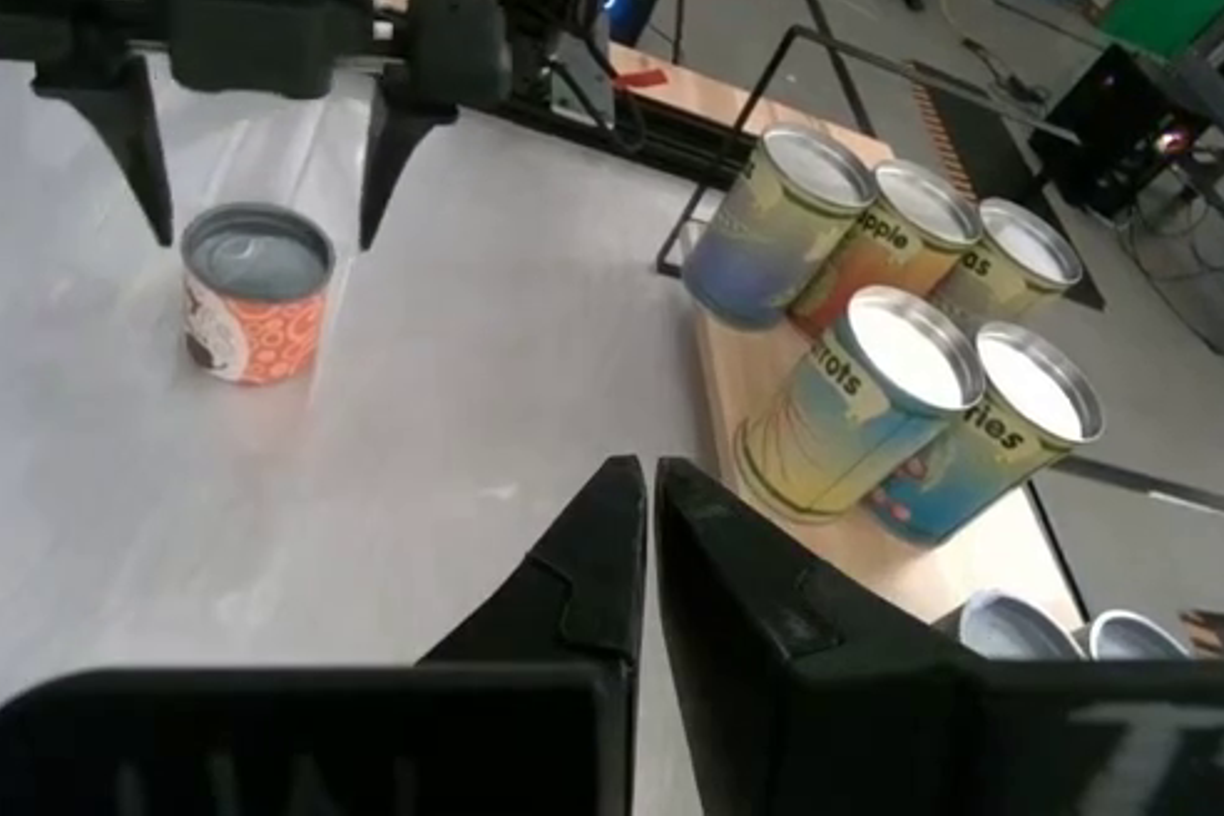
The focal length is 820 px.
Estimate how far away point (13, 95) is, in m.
0.45
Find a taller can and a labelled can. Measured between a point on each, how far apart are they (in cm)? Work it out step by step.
Taller can: at (916, 232), depth: about 42.3 cm
Labelled can: at (799, 195), depth: about 40.7 cm
Gap in the image plane: about 6.7 cm
Depth gap = 42.3 - 40.7 = 1.6 cm
Distance = sqrt(gap in the image plane^2 + depth gap^2) = sqrt(6.7^2 + 1.6^2) = 6.9 cm
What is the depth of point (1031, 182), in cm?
336.1
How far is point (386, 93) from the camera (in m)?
0.32
